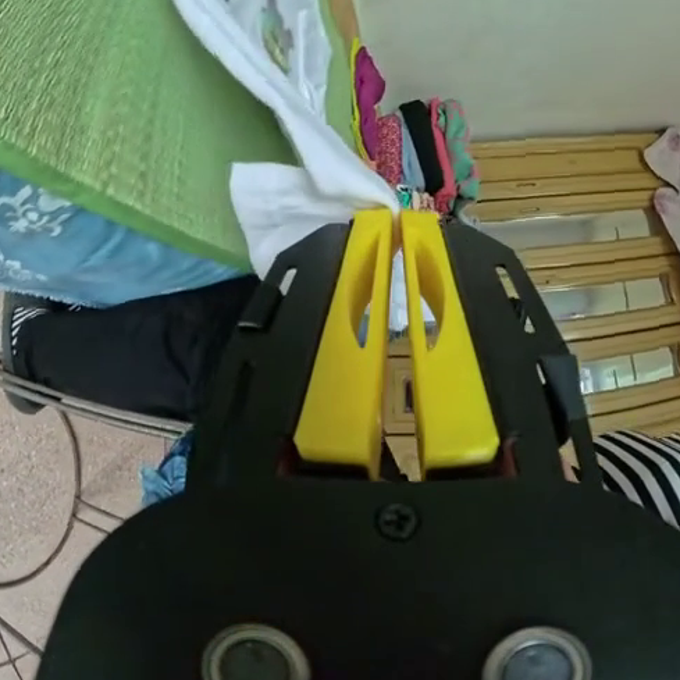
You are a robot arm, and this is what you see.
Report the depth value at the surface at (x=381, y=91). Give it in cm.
124.2 centimetres
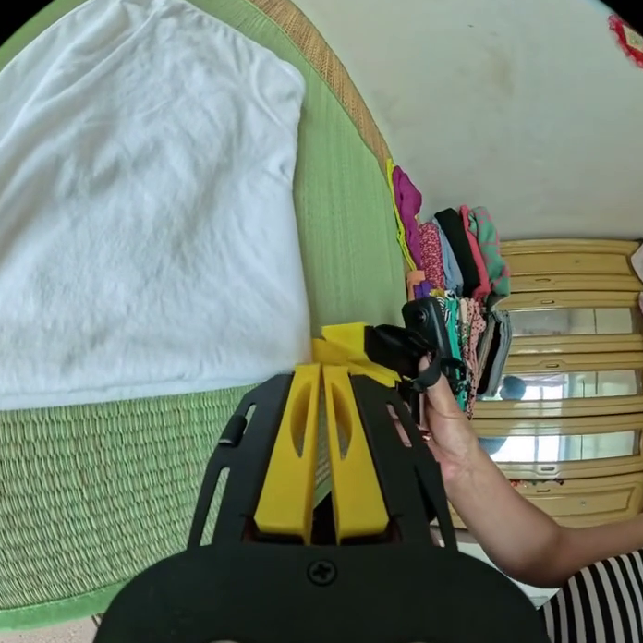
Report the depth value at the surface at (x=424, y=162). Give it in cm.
101.5 centimetres
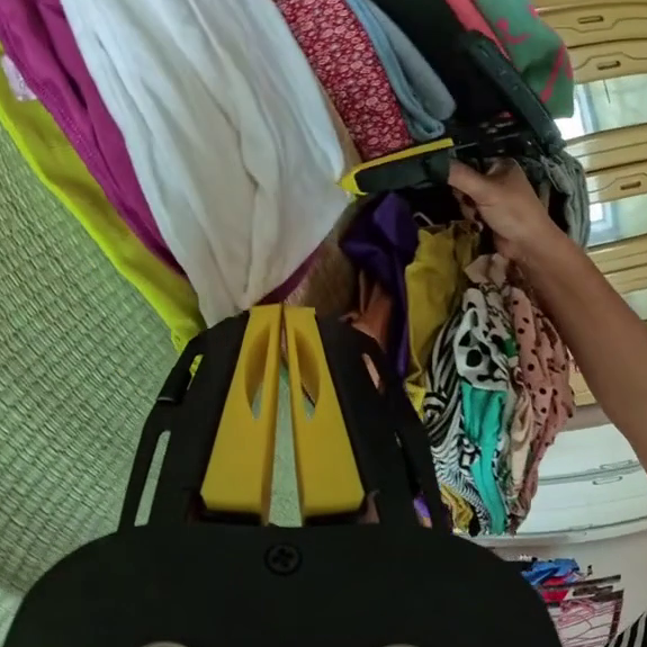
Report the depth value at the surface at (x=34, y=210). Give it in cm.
13.2 centimetres
